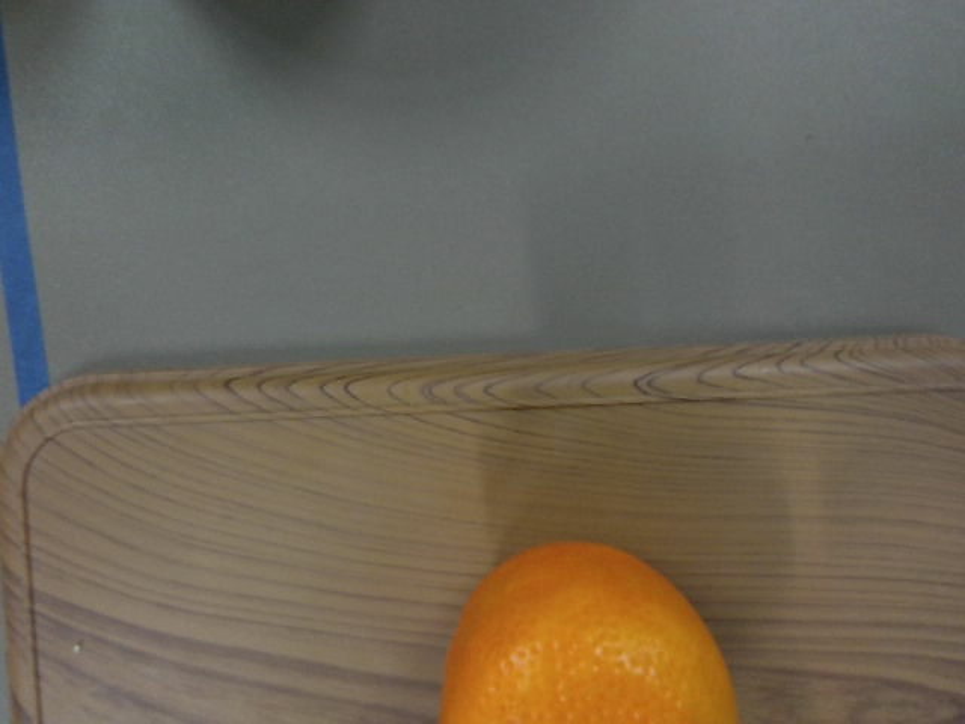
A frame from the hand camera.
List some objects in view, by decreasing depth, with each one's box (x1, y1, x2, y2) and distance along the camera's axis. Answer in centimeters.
blue tape strip: [0, 24, 48, 404]; 21.1 cm
brown wooden tray: [2, 336, 965, 724]; 19.9 cm
orange fruit: [440, 541, 739, 724]; 15.2 cm

